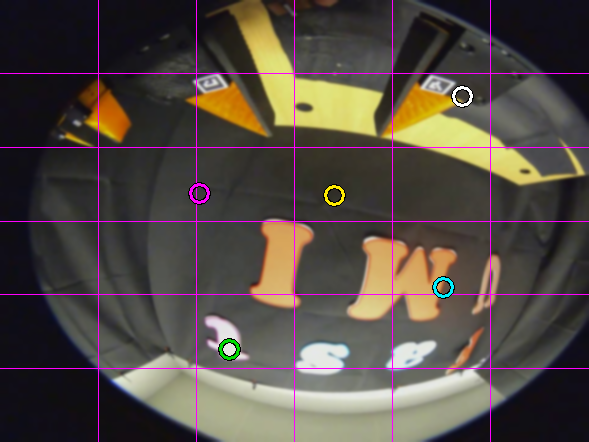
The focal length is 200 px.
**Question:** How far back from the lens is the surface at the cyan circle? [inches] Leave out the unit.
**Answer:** 22.0

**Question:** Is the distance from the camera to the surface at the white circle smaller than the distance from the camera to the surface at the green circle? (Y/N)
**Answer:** Y

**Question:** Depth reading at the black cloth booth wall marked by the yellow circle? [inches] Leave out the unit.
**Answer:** 24.7

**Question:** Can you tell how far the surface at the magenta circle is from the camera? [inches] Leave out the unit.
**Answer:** 25.3

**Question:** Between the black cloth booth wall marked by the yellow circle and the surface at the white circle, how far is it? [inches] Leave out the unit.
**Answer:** 22.8

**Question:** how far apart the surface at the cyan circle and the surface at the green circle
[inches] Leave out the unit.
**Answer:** 38.1

